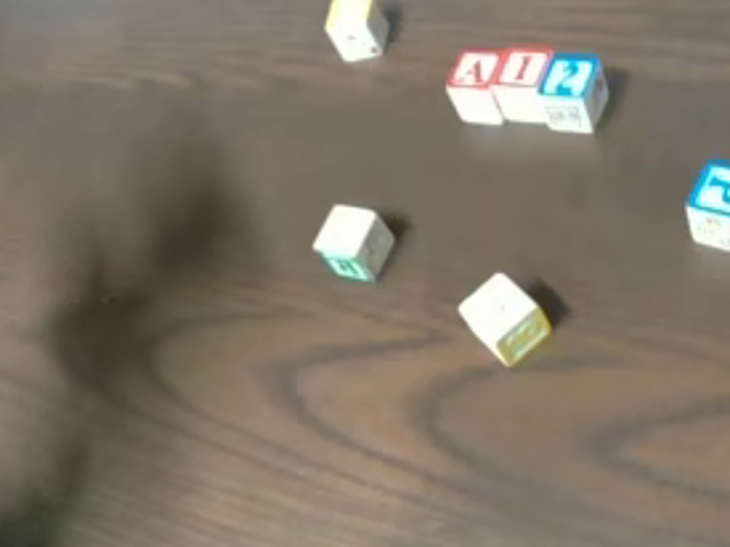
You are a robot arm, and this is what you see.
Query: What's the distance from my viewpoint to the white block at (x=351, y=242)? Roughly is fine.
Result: 49 centimeters
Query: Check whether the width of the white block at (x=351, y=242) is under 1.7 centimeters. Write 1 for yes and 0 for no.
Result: 0
